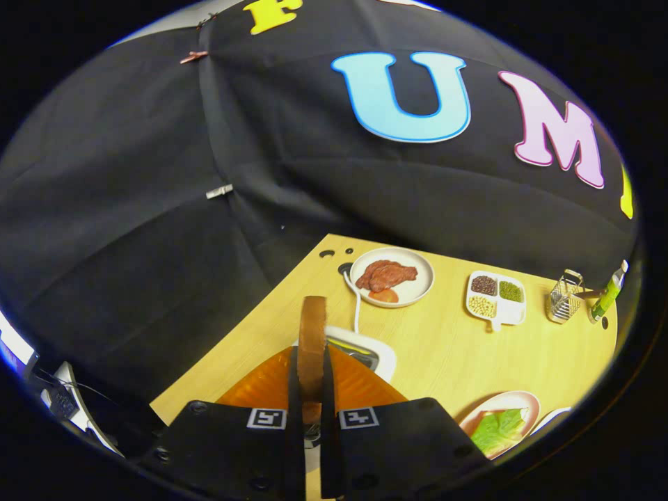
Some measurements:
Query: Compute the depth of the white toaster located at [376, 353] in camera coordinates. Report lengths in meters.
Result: 0.226 m
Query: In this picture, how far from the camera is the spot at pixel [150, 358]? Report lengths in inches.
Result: 20.3 in
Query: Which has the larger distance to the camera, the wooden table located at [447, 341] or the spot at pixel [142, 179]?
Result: the spot at pixel [142, 179]
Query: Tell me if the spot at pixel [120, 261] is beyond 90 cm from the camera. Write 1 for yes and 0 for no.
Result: 0
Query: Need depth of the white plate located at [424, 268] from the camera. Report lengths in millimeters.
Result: 560 mm
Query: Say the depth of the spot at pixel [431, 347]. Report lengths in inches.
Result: 14.9 in
